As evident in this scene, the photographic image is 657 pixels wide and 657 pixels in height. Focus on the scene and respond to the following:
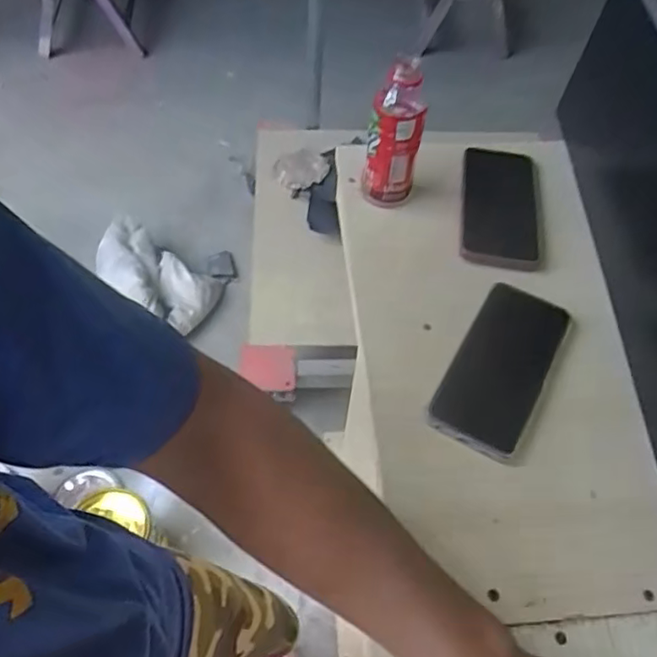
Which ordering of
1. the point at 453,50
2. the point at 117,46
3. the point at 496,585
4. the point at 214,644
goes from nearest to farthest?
the point at 496,585
the point at 214,644
the point at 117,46
the point at 453,50

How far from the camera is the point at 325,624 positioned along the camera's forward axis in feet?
3.928

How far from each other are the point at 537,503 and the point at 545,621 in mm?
83

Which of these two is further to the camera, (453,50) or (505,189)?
(453,50)

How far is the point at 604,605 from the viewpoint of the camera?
40.0 cm

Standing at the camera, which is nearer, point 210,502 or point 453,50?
point 210,502

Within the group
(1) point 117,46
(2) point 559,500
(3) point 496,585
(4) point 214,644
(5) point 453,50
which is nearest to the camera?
(3) point 496,585

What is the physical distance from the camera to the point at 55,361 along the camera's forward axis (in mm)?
237

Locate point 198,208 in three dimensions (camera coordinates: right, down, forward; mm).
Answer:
(-387, -357, 1742)

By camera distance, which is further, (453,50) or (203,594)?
(453,50)

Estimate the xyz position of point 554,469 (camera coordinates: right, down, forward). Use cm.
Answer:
(17.6, 11.0, 45.8)

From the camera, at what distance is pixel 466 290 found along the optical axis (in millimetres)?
546

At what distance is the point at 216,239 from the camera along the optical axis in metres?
1.673

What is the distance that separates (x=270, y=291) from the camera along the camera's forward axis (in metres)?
1.570

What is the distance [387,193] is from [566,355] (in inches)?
9.28

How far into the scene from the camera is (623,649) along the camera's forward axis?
38.8cm

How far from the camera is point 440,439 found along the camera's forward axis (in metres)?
0.464

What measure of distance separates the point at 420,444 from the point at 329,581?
0.175 meters

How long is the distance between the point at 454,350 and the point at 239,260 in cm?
116.0

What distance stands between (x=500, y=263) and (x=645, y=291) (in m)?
0.235

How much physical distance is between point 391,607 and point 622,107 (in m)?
0.833

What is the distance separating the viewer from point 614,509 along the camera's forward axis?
0.446m

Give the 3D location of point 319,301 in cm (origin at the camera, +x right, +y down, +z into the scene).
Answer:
(-2.2, -6.7, 143.9)
